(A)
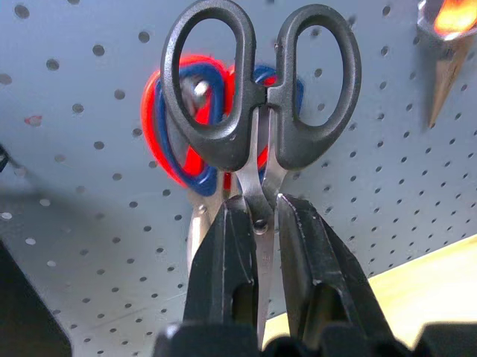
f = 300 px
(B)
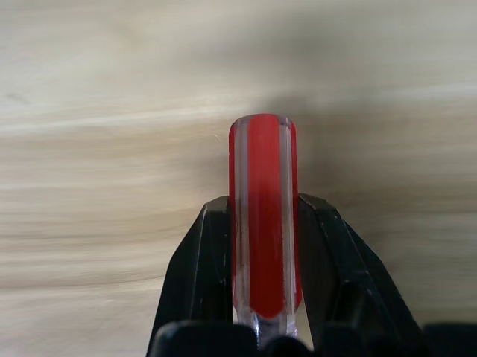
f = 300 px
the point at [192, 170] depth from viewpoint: 14.2 cm
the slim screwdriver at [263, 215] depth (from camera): 9.2 cm
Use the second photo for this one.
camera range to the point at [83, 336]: 13.4 cm
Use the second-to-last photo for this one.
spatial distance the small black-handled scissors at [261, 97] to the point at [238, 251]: 5.1 cm
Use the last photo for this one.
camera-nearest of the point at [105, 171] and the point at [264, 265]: the point at [264, 265]
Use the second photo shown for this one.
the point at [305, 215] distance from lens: 9.1 cm
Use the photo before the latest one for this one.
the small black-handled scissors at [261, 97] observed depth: 9.5 cm
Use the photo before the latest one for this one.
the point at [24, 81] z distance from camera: 15.4 cm
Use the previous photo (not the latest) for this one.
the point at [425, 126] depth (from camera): 23.5 cm
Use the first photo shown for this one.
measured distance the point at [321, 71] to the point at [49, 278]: 25.5 cm
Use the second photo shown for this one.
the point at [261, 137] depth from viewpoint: 9.6 cm
